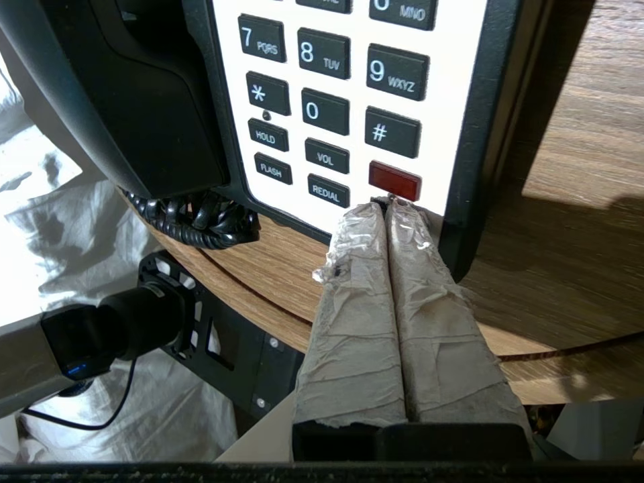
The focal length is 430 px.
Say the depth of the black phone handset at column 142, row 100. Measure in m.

0.127 metres from the camera.

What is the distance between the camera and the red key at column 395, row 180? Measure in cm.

Around 11.2 centimetres.

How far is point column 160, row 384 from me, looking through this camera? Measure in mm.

887 millimetres, roughly.

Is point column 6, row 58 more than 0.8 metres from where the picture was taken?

no

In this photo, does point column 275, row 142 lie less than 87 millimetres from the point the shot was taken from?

no

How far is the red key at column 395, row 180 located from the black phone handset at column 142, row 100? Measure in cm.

That's roughly 7.6 centimetres.

